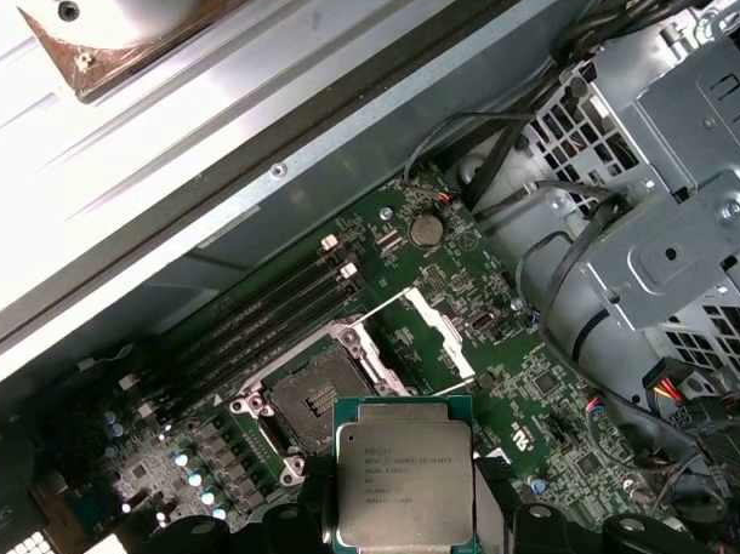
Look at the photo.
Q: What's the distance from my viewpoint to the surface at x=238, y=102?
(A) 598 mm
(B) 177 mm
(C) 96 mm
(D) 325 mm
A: (D)
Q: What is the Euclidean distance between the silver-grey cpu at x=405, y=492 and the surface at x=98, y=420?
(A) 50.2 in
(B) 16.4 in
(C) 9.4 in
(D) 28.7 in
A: (C)
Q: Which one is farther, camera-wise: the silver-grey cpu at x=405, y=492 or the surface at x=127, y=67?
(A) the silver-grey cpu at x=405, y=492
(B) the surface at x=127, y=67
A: (B)
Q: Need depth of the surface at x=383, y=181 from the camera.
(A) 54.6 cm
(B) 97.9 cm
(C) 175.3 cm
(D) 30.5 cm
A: (D)
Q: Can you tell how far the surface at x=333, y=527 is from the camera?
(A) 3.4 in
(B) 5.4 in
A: (B)
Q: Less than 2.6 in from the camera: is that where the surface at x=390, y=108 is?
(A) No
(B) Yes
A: (A)
